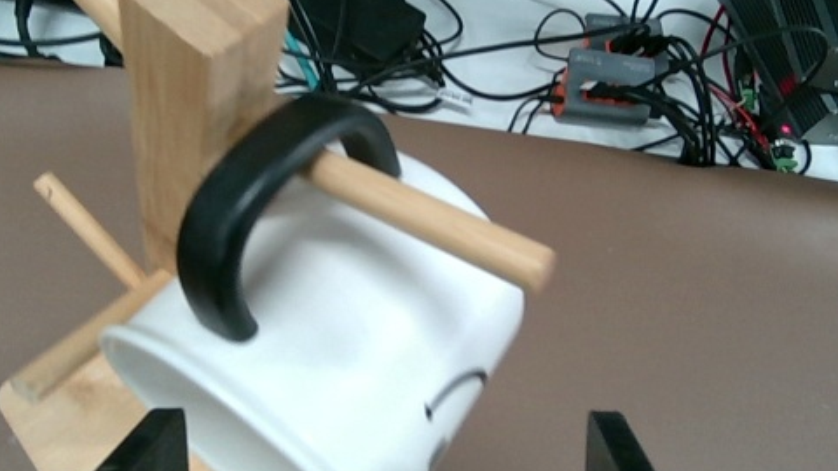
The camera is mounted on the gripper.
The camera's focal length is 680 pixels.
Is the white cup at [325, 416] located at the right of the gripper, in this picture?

no

